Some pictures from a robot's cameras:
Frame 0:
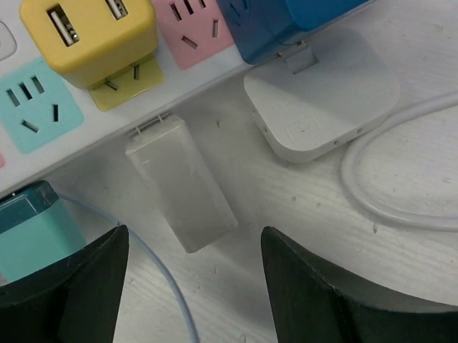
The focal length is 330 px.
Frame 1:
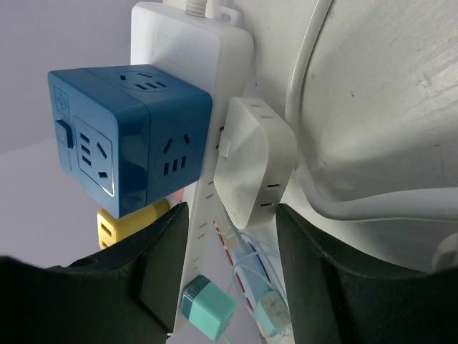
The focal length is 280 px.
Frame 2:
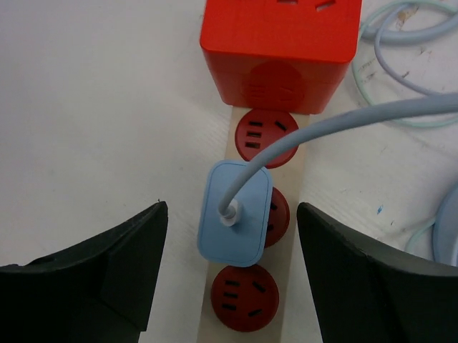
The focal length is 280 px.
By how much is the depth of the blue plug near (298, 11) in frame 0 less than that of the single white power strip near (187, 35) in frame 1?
1.8 inches

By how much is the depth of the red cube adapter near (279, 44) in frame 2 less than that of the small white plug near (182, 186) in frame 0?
2.0 inches

